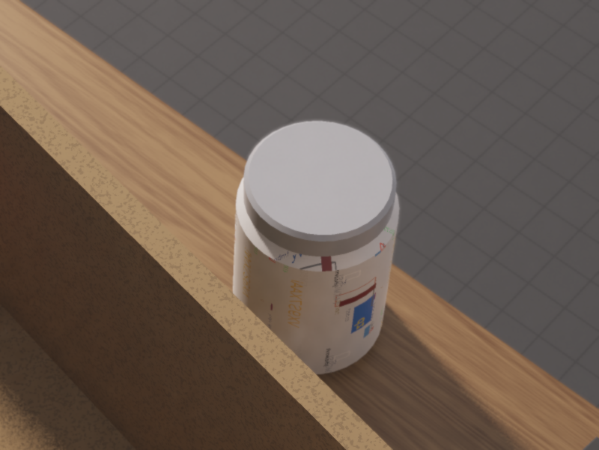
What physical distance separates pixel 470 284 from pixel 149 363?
96.4cm

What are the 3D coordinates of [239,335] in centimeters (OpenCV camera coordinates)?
(-2.2, 4.1, 66.3)

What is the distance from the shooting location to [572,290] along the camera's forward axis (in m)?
1.686

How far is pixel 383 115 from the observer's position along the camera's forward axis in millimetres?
1804

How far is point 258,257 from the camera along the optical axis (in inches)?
31.13

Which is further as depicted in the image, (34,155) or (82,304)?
(82,304)

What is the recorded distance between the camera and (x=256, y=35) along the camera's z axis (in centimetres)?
186.0

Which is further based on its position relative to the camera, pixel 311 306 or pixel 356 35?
pixel 356 35

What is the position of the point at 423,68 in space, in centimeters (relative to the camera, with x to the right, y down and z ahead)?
(12.7, -16.0, 184.5)

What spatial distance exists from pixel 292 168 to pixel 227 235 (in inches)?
4.78

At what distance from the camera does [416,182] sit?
175.5 centimetres

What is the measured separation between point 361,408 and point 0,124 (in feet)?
0.742

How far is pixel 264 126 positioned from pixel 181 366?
3.541 ft

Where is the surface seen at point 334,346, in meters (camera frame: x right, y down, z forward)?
(0.016, 0.056, 0.831)

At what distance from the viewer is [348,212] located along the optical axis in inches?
30.52

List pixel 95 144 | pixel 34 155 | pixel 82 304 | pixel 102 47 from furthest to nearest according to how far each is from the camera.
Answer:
pixel 102 47 → pixel 95 144 → pixel 82 304 → pixel 34 155

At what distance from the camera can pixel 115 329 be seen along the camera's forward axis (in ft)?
2.485

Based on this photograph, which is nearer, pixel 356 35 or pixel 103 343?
pixel 103 343

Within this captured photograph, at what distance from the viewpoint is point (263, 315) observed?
0.821m

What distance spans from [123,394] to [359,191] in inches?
5.41

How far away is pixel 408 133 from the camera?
70.54 inches

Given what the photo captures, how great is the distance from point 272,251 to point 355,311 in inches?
2.20

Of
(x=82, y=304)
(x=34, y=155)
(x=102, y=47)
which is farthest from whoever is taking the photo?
(x=102, y=47)
